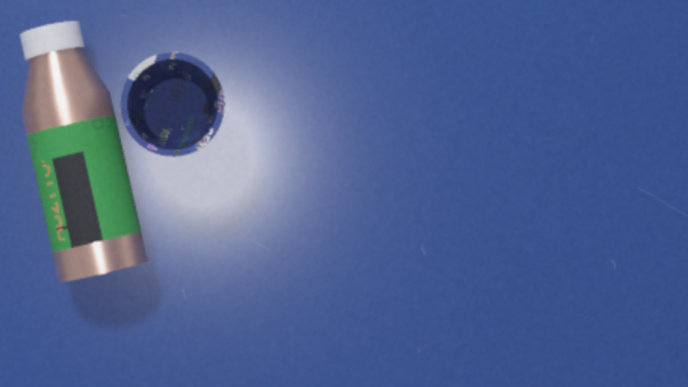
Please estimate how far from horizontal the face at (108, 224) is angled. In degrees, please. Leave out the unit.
24
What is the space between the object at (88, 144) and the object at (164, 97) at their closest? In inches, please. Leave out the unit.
0.3
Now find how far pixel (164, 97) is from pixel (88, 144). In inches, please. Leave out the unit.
2.2
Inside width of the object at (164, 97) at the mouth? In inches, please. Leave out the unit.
1.7
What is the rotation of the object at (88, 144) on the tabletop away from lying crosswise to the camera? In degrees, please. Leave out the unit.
77
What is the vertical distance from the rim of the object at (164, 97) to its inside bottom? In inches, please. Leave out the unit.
2.3
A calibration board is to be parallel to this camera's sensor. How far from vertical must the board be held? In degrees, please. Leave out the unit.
86
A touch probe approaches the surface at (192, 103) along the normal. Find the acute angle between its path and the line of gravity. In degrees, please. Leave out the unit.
0
